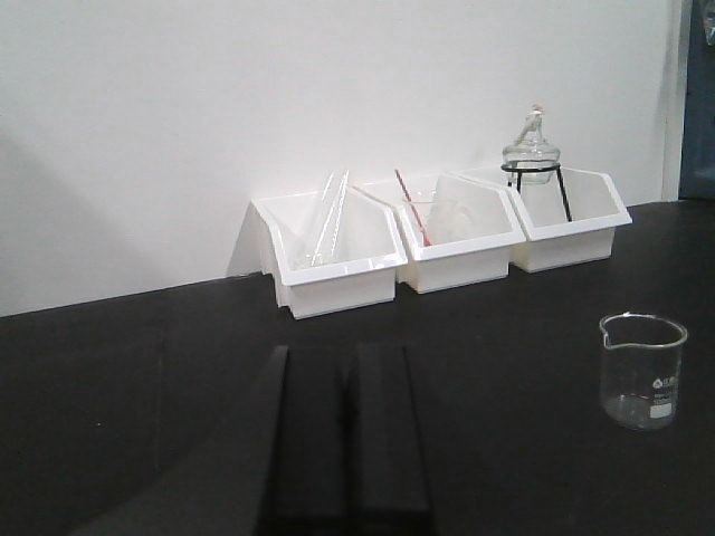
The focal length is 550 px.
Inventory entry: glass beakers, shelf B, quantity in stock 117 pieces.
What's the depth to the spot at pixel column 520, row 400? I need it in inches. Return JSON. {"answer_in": 18.0}
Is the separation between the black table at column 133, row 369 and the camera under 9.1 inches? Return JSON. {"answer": false}
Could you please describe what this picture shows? A clear glass beaker stands on a black tabletop, with three open white bins holding various items lined up behind it against a white wall, and the dark gripper fingers visible at the bottom.
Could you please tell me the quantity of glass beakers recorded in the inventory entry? The inventory entry records 117 pieces.
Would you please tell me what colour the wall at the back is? The wall at the back is white.
